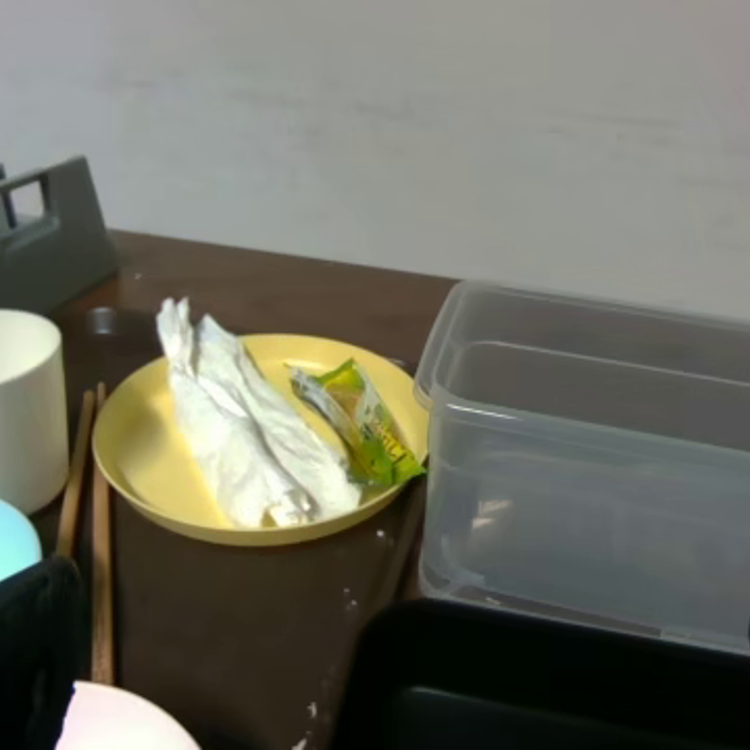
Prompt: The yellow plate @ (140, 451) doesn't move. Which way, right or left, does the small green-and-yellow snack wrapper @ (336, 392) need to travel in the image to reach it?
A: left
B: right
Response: A: left

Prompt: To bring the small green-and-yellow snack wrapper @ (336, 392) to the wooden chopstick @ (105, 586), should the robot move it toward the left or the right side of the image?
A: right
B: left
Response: B: left

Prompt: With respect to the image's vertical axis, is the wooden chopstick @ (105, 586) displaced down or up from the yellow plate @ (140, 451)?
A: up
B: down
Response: B: down

